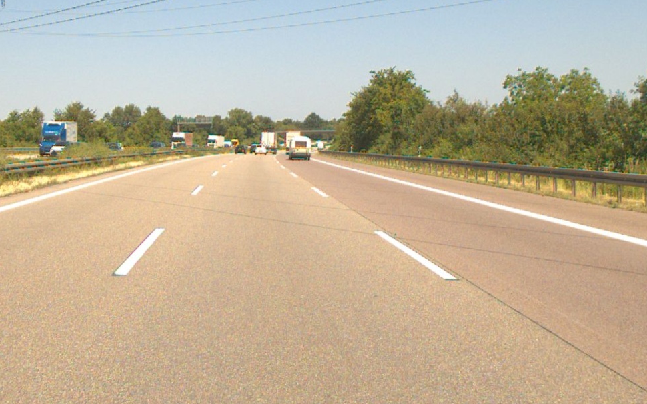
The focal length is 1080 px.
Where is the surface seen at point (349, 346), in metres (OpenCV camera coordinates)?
(0.19, 1.04, 8.24)

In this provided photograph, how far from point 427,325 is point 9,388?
12.3ft

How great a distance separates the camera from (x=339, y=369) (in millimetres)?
7437

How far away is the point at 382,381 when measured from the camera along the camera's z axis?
7.09m

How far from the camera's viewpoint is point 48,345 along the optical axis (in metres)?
8.05

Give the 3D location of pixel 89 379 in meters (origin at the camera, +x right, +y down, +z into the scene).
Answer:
(-1.52, 1.09, 6.96)

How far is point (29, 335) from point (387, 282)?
464 centimetres

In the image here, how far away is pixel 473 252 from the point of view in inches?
605

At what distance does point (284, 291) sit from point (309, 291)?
26 cm

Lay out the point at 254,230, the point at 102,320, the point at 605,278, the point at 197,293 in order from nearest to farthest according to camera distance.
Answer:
the point at 102,320, the point at 197,293, the point at 605,278, the point at 254,230

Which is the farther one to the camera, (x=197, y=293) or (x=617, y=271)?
(x=617, y=271)

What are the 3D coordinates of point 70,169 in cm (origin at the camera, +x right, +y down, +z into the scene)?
(-1079, -134, 4549)

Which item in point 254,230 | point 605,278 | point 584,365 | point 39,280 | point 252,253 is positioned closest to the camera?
point 584,365

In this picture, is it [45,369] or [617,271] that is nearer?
[45,369]

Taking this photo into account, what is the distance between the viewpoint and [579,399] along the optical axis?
6.67 meters

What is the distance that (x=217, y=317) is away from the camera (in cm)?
937

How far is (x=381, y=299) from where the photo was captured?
34.9 feet

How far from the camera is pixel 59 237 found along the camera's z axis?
1696 cm

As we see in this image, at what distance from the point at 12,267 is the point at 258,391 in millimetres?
7074

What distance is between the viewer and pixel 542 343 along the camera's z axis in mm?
8483

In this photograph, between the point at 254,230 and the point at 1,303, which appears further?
the point at 254,230

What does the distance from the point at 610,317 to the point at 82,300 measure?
15.9 feet

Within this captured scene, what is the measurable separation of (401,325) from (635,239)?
389 inches
